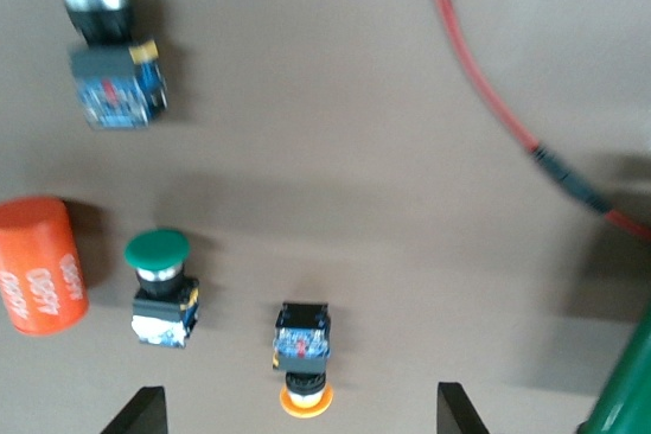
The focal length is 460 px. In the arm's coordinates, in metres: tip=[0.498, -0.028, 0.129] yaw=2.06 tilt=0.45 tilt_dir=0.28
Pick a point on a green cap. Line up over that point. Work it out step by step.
Green cap: at (157, 250)
Going straight down, the gripper lands at: (337, 209)
Gap right in the picture ≈ -0.111 m
Gap up in the picture ≈ -0.021 m
Picture right, in the arm's axes = (cos(yaw), sin(yaw)) = (cos(2.06), sin(2.06)) = (-0.470, 0.883)
Picture up, in the arm's axes = (-sin(yaw), cos(yaw)) = (-0.883, -0.470)
Move = gap right × picture right + gap up × picture up = -0.111 × (-0.470, 0.883) + (-0.021) × (-0.883, -0.470) = (0.071, -0.088) m
Target = tip + move = (0.498, -0.028) + (0.071, -0.088) = (0.569, -0.116) m
Distance to move = √(0.071² + (-0.088)²) = 0.113 m
Already lined up (within 0.02 m)? 0.113 ≥ 0.02, so no
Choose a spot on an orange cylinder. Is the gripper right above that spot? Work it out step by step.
Orange cylinder: at (27, 238)
Going straight down, the gripper lands at: (337, 209)
Gap right in the picture ≈ -0.180 m
Gap up in the picture ≈ -0.005 m
Picture right, in the arm's axes = (cos(yaw), sin(yaw)) = (cos(2.06), sin(2.06)) = (-0.470, 0.883)
Picture up, in the arm's axes = (-sin(yaw), cos(yaw)) = (-0.883, -0.470)
Move = gap right × picture right + gap up × picture up = -0.180 × (-0.470, 0.883) + (-0.005) × (-0.883, -0.470) = (0.089, -0.157) m
Target = tip + move = (0.498, -0.028) + (0.089, -0.157) = (0.587, -0.185) m
Distance to move = √(0.089² + (-0.157)²) = 0.180 m
Lined up (within 0.02 m)? 0.180 ≥ 0.02, so no
